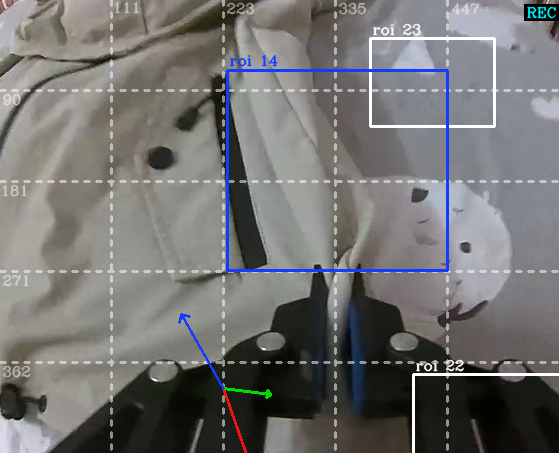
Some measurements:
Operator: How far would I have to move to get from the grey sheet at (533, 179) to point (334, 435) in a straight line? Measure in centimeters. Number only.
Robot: 18.5
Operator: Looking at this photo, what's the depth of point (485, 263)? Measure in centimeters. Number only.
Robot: 15.0
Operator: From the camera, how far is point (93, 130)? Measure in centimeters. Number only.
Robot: 18.7
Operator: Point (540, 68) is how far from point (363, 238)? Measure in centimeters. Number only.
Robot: 29.1
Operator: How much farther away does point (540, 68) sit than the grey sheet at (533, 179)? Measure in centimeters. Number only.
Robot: 7.1
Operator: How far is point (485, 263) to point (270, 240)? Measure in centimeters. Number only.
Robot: 10.4
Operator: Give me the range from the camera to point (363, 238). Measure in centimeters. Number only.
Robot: 13.1
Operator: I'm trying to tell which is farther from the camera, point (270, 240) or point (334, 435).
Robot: point (270, 240)
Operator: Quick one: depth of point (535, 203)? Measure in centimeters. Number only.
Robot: 16.5
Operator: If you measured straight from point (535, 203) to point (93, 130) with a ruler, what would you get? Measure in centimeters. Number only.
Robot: 26.8
